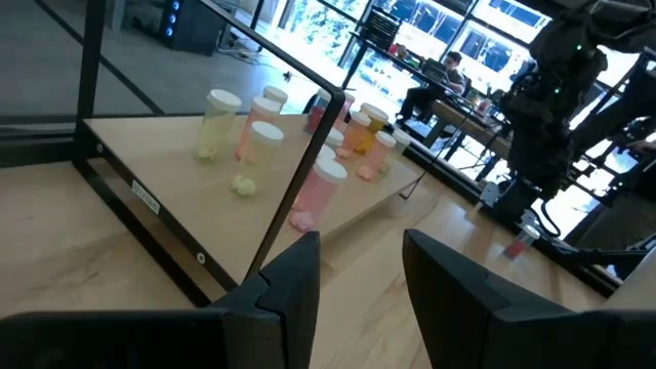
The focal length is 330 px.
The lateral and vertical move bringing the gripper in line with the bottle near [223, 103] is 10 cm left and 3 cm up.
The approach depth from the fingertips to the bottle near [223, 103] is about 19 cm.
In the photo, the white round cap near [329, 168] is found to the left of the gripper.
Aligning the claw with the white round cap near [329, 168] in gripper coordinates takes 1 cm left and 2 cm down.
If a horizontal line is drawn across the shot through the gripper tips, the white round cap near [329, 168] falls above it.
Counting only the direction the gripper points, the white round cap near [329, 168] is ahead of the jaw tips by 16 cm.
